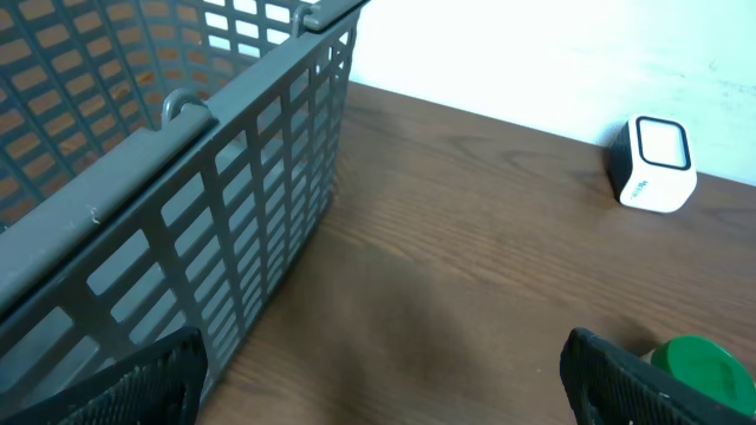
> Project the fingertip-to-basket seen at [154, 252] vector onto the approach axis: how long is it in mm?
63
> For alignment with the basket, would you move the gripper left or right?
left
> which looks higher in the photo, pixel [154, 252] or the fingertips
pixel [154, 252]
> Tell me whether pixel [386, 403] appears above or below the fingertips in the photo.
below
